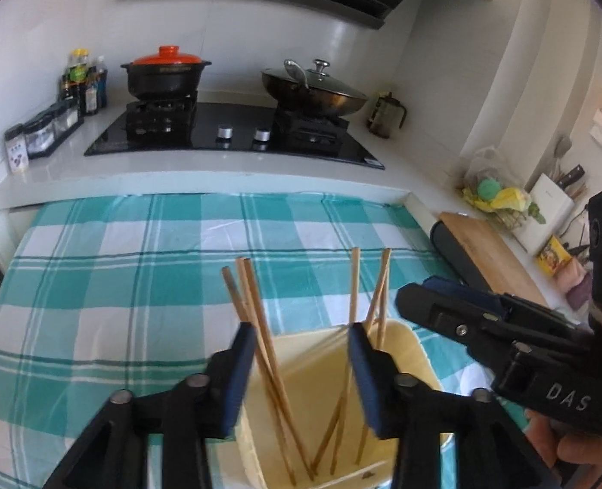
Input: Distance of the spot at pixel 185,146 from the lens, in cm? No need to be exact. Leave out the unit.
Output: 51
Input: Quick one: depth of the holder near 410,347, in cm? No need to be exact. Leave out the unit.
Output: 21
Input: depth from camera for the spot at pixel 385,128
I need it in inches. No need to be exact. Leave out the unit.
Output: 39
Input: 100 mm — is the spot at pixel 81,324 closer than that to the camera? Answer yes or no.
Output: no
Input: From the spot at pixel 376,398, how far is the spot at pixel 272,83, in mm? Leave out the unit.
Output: 719
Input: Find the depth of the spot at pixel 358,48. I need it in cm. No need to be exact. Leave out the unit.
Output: 83
